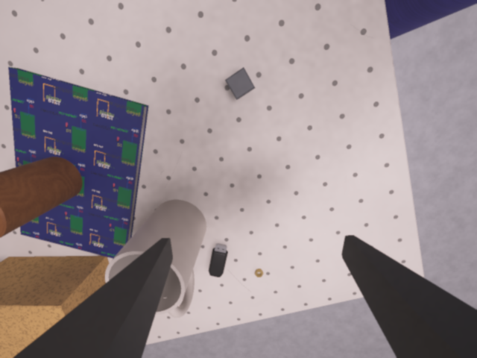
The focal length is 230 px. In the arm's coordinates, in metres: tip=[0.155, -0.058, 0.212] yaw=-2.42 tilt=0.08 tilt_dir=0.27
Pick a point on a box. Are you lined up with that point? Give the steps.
Box: at (42, 294)
Spot straight below the gripper: (254, 166)
Offset right in the picture ≈ -0.225 m
Offset up in the picture ≈ -0.126 m
Picture right, in the arm's axes = (cos(yaw), sin(yaw)) = (cos(-2.42), sin(-2.42)) = (-0.751, -0.661)
Picture up, in the arm's axes = (-sin(yaw), cos(yaw)) = (0.661, -0.751)
Move = offset right × picture right + offset up × picture up = -0.225 × (-0.751, -0.661) + (-0.126) × (0.661, -0.751) = (0.086, 0.243) m
New position = tip + move = (0.155, -0.058) + (0.086, 0.243) = (0.241, 0.185) m
Distance to move = √(0.086² + 0.243²) = 0.258 m
Lined up (within 0.02 m)? 0.258 ≥ 0.02, so no
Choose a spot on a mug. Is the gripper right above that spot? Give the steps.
Mug: at (185, 250)
Spot straight below the gripper: (254, 166)
Offset right in the picture ≈ -0.061 m
Offset up in the picture ≈ -0.058 m
Picture right, in the arm's axes = (cos(yaw), sin(yaw)) = (cos(-2.42), sin(-2.42)) = (-0.751, -0.661)
Picture up, in the arm's axes = (-sin(yaw), cos(yaw)) = (0.661, -0.751)
Move = offset right × picture right + offset up × picture up = -0.061 × (-0.751, -0.661) + (-0.058) × (0.661, -0.751) = (0.007, 0.084) m
New position = tip + move = (0.155, -0.058) + (0.007, 0.084) = (0.162, 0.026) m
Distance to move = √(0.007² + 0.084²) = 0.084 m
Lined up (within 0.02 m)? 0.084 ≥ 0.02, so no
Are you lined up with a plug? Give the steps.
Plug: at (218, 260)
Spot straight below the gripper: (254, 166)
Offset right in the picture ≈ -0.043 m
Offset up in the picture ≈ -0.119 m
Picture right, in the arm's axes = (cos(yaw), sin(yaw)) = (cos(-2.42), sin(-2.42)) = (-0.751, -0.661)
Picture up, in the arm's axes = (-sin(yaw), cos(yaw)) = (0.661, -0.751)
Move = offset right × picture right + offset up × picture up = -0.043 × (-0.751, -0.661) + (-0.119) × (0.661, -0.751) = (-0.046, 0.118) m
New position = tip + move = (0.155, -0.058) + (-0.046, 0.118) = (0.109, 0.060) m
Distance to move = √((-0.046)² + 0.118²) = 0.127 m
Lined up (within 0.02 m)? 0.127 ≥ 0.02, so no
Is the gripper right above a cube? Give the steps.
Cube: at (240, 83)
Spot straight below the gripper: (254, 166)
Offset right in the picture ≈ -0.014 m
Offset up in the picture ≈ 0.082 m
Picture right, in the arm's axes = (cos(yaw), sin(yaw)) = (cos(-2.42), sin(-2.42)) = (-0.751, -0.661)
Picture up, in the arm's axes = (-sin(yaw), cos(yaw)) = (0.661, -0.751)
Move = offset right × picture right + offset up × picture up = -0.014 × (-0.751, -0.661) + 0.082 × (0.661, -0.751) = (0.065, -0.052) m
New position = tip + move = (0.155, -0.058) + (0.065, -0.052) = (0.220, -0.110) m
Distance to move = √(0.065² + (-0.052)²) = 0.083 m
Lined up (within 0.02 m)? 0.083 ≥ 0.02, so no
